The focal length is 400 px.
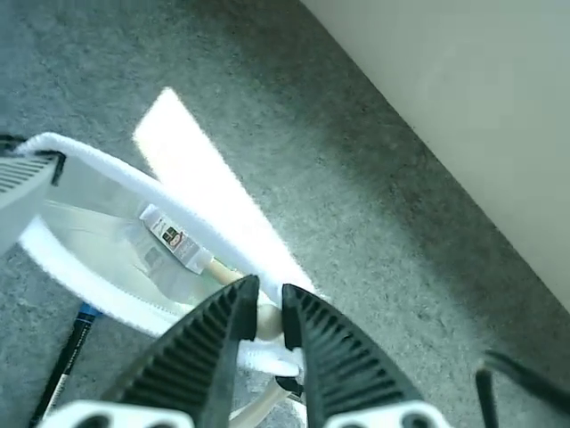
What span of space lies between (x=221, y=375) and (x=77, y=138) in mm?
328

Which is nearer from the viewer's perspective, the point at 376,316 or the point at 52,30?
the point at 376,316

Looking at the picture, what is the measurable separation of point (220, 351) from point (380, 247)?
301 millimetres

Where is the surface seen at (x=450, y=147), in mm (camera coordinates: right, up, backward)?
(164, 71, -426)

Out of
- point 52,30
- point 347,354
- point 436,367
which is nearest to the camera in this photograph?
point 347,354

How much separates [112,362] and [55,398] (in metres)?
0.039

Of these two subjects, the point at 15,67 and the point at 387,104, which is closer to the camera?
the point at 15,67

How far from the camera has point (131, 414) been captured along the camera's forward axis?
7.0 centimetres

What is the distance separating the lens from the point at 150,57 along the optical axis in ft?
1.324

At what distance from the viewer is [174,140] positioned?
1.219ft

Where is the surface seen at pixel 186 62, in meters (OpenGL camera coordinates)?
(-0.111, 0.155, -0.412)

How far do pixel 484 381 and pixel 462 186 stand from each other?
0.638ft

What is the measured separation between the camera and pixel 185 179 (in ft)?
1.174

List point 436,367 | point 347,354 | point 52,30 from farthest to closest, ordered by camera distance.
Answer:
point 52,30, point 436,367, point 347,354

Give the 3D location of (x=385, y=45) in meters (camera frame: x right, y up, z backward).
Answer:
(0.096, 0.180, -0.432)

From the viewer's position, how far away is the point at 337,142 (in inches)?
16.43

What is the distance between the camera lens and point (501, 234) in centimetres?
42.0

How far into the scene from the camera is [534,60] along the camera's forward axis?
1.061 ft

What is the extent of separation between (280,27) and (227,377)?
0.451 metres

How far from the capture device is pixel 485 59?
1.165 ft

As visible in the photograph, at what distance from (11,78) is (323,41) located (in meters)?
0.320

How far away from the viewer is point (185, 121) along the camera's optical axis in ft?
1.255
